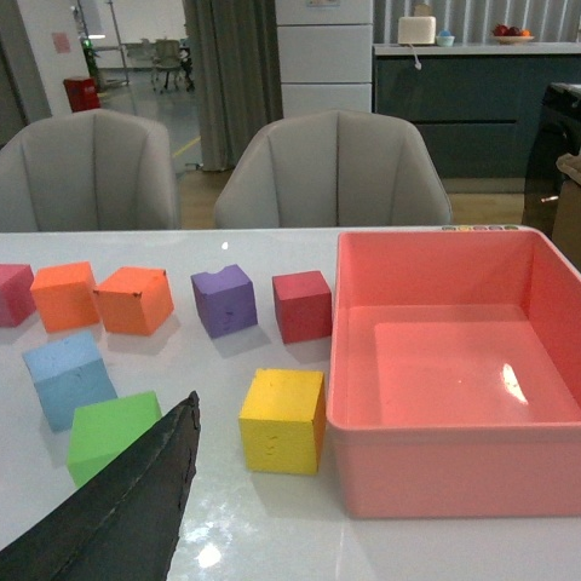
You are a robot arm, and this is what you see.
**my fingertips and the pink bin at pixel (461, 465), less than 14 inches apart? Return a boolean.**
true

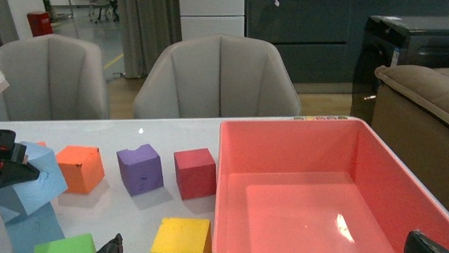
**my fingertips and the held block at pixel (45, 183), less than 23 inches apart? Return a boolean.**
true

